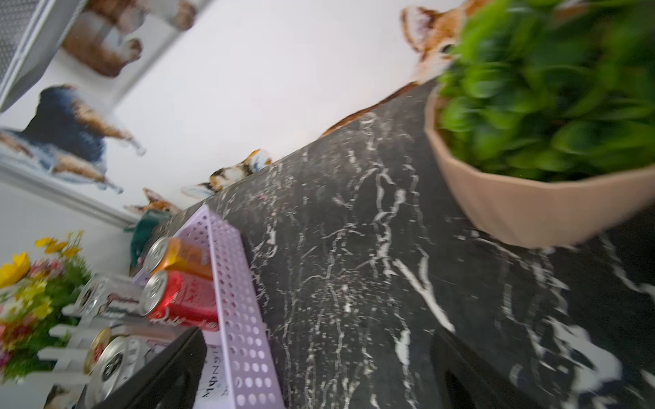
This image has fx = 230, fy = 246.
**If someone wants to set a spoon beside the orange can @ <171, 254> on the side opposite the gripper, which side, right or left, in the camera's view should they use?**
left

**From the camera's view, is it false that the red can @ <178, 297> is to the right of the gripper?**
yes

